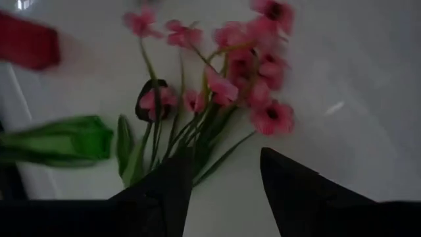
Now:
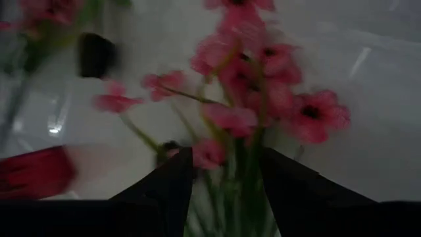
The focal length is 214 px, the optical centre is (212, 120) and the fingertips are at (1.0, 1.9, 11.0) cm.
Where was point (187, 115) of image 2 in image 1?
[186, 69]
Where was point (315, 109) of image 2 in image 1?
[275, 113]
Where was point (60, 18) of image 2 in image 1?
out of view
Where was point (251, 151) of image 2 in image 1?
[220, 117]
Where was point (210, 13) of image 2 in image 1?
[249, 11]
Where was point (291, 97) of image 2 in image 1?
[266, 96]
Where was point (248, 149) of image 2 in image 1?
[219, 114]
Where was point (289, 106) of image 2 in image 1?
[261, 101]
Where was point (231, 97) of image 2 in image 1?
[227, 73]
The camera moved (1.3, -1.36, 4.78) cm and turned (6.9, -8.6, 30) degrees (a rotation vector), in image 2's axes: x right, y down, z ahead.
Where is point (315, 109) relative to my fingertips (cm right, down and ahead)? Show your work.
Same point in image 1: (275, 113)
Lens distortion: small, but the point shifts too little to triangulate reliably
Depth by eye ≈ 13.8 cm
Right of the camera = (x − centre x) × depth / focal length = (315 − 212) × 13.8 / 214 = 6.6 cm
Down from the camera = (y − centre y) × depth / focal length = (109 − 120) × 13.8 / 214 = -0.7 cm
From the fingertips = (right, down, depth) − fingertips = (6.6, -0.7, 13.8) − (1.0, 1.9, 11.0) = (5.6, -2.6, 2.8) cm
Between the fingers? no
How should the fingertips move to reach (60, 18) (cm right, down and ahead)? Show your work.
Same point in image 1: out of view, so can't triangulate
Depth by eye ≈ 23.7 cm
Right of the camera ≈ -17.1 cm
Down from the camera ≈ -11.5 cm
From the fingertips = (right, down, depth) − fingertips = (-17.1, -11.5, 23.7) − (1.0, 1.9, 11.0) = (-18.1, -13.4, 12.7) cm
Between the fingers? no
